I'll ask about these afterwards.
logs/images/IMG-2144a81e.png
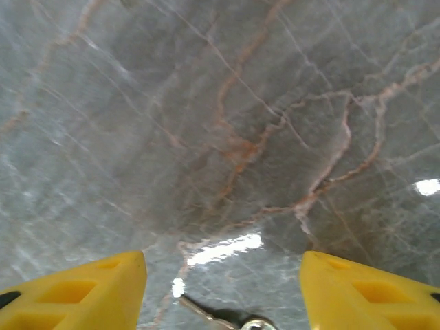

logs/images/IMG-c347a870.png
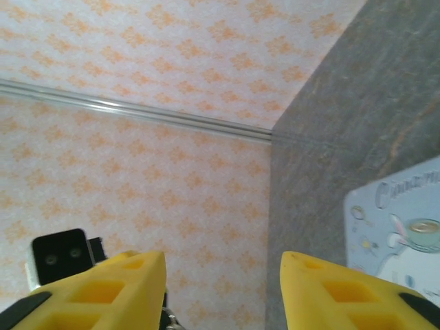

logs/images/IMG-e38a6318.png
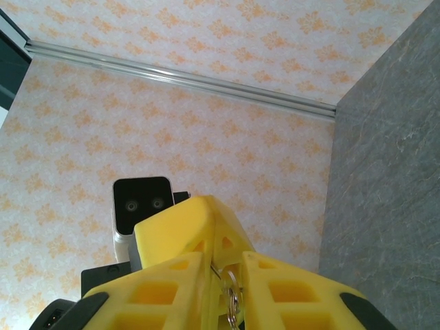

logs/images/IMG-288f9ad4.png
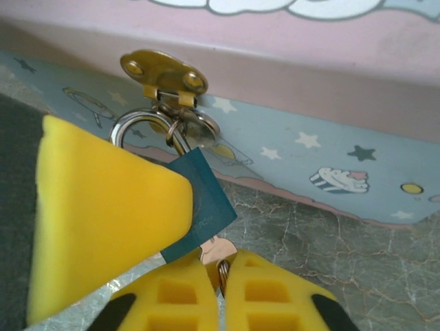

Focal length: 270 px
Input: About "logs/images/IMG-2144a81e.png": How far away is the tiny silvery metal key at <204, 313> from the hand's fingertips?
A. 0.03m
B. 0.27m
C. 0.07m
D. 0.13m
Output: A.
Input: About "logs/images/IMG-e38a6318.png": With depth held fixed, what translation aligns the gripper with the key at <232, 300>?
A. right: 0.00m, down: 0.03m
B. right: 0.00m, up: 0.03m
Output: A.
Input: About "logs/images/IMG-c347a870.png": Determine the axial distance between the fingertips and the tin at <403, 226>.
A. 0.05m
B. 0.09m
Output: B.
